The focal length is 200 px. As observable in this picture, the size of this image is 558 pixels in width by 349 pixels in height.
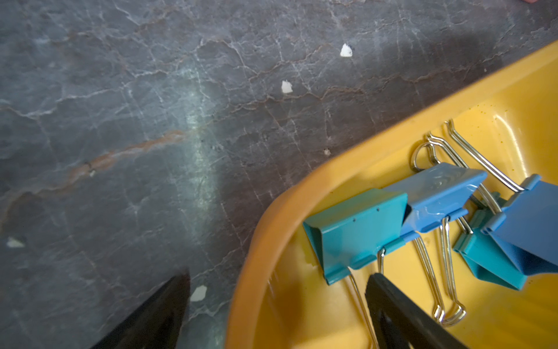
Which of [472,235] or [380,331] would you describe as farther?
[472,235]

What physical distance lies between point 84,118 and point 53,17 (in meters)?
0.05

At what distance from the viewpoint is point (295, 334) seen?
109 millimetres

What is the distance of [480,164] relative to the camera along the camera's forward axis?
0.476 feet

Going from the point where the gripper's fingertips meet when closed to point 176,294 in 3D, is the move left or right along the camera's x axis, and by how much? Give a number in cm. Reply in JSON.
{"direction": "left", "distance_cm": 4.5}

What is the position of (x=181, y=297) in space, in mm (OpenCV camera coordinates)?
(-45, 55, 92)

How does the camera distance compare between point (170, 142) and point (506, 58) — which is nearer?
point (170, 142)

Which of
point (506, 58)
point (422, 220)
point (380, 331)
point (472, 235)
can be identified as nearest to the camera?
point (380, 331)

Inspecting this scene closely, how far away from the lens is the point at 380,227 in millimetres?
99

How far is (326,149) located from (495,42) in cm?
18.0

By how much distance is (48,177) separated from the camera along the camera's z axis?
0.287 feet

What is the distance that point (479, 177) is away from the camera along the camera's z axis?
0.11m

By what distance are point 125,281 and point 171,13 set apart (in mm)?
129

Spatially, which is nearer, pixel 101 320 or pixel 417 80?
pixel 101 320

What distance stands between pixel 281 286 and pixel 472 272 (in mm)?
140

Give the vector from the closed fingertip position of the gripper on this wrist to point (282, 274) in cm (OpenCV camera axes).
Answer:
(0.3, 0.2, 1.3)

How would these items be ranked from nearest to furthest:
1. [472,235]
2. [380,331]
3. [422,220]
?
[380,331] → [422,220] → [472,235]

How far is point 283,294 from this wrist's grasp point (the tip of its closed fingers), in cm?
1.8

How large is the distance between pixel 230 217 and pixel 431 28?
19.2 cm

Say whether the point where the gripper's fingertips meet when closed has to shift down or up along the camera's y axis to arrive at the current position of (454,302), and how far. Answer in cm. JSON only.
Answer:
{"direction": "down", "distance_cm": 3.3}

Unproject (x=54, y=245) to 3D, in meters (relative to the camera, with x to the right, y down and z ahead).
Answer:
(-0.100, 0.030, 0.087)

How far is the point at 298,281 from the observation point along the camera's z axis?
110 millimetres

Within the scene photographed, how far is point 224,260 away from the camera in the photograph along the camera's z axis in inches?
4.09

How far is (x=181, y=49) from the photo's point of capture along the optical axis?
10.4cm

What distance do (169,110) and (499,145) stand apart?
0.24 metres

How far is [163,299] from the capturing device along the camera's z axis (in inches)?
3.05

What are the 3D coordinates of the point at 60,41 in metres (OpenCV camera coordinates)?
(-0.101, -0.057, 0.091)
